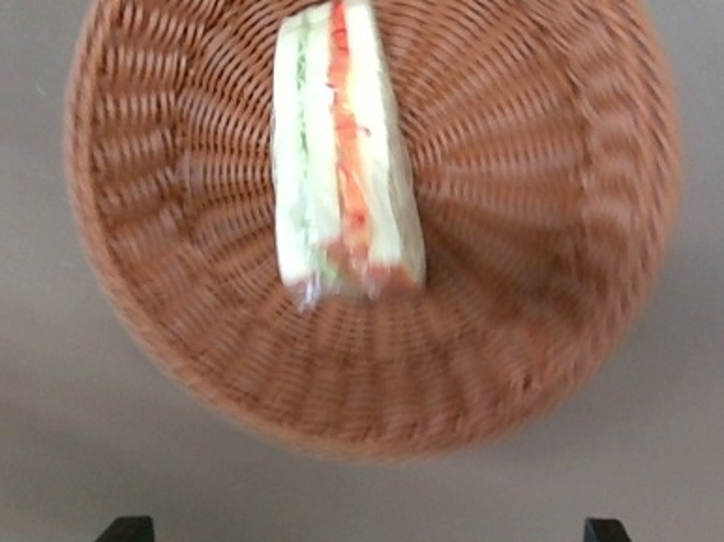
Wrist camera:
If the camera were level and pointing due south, would the basket located at (537,212) be toward the east or west?
Answer:
West.
Suppose another picture is butted against this photo's right edge. Is the basket located at (537,212) nearer that shared border than the opposite edge?
Answer:
Yes.
